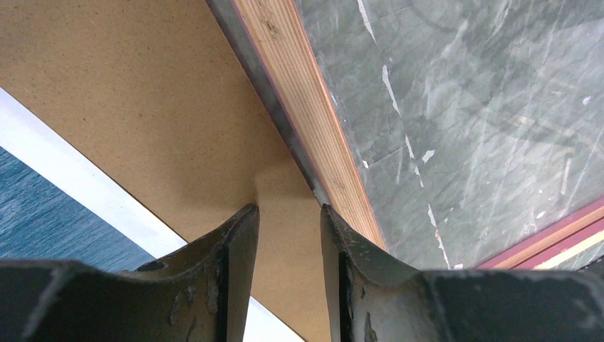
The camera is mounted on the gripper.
Give me the range from the camera to the spot at pixel column 169, row 35.
10.7 cm
Which has the lower depth value, the spot at pixel column 352, row 303 or the spot at pixel column 349, row 124?
The spot at pixel column 352, row 303
quick q: the spot at pixel column 141, row 141 under 16 cm from the cam? Answer yes or no.
Yes
What's the depth of the spot at pixel column 376, row 191 in this frame?
17.6 cm
How far is the spot at pixel column 516, row 90 from where the picture was taken?
16.9 cm
